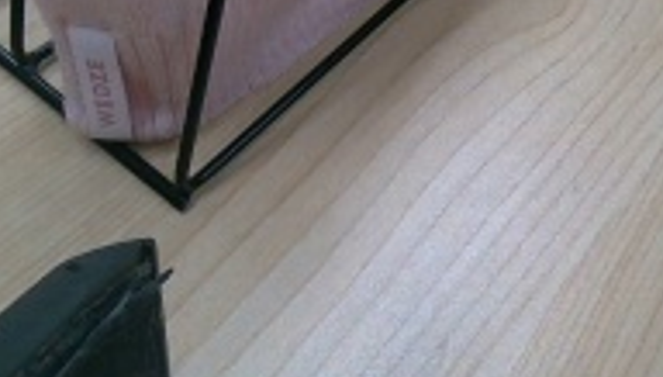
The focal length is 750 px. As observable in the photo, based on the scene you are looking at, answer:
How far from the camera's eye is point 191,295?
0.600ft

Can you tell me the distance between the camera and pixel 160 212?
0.195m

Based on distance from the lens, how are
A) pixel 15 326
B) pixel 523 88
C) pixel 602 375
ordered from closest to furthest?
pixel 15 326 → pixel 602 375 → pixel 523 88

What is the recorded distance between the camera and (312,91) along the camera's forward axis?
0.703ft

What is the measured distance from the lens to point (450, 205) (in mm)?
194

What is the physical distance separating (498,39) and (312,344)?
4.26 inches

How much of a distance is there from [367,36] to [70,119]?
0.086 meters

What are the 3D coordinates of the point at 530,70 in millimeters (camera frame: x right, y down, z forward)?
(58, -34, 217)

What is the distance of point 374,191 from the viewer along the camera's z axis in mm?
197

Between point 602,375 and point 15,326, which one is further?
point 602,375

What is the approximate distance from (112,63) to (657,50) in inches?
6.09

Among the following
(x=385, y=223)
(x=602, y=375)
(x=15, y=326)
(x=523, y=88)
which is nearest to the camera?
(x=15, y=326)

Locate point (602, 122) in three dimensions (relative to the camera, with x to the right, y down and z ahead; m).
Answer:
(0.077, -0.019, 0.207)

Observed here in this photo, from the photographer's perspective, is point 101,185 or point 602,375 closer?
point 602,375

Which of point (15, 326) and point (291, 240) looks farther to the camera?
point (291, 240)

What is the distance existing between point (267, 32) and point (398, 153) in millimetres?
46

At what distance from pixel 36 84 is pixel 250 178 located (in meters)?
0.065

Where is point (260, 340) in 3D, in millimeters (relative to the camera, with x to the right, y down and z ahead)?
(-16, 36, 177)

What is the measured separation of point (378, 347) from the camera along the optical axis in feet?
0.574

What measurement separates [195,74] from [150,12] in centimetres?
1.6

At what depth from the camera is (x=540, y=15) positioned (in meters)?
0.228

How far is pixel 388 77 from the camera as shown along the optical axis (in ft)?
0.709

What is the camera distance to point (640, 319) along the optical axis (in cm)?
17.7
